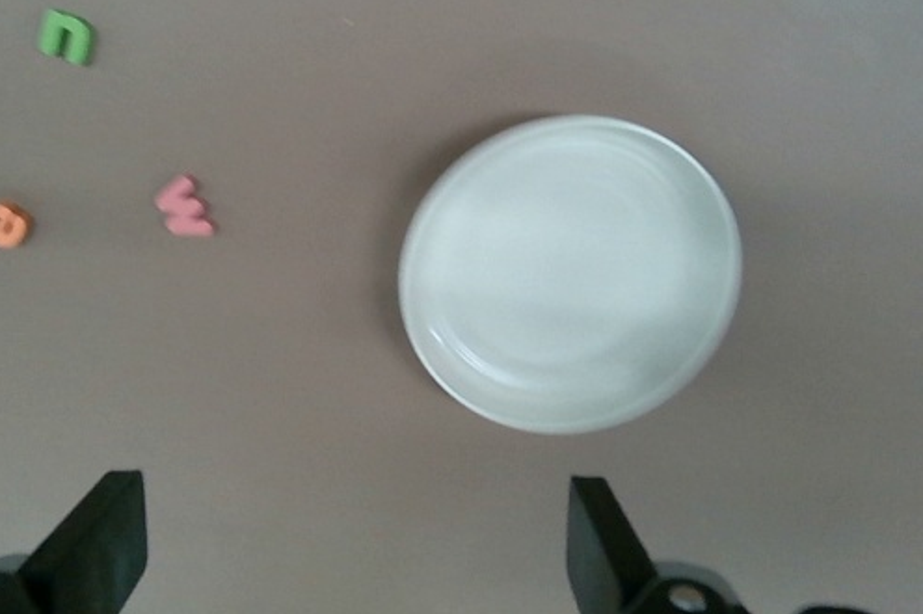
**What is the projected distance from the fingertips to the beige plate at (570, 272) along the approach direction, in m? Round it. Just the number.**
0.28

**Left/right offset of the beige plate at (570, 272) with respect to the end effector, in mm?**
right by 111

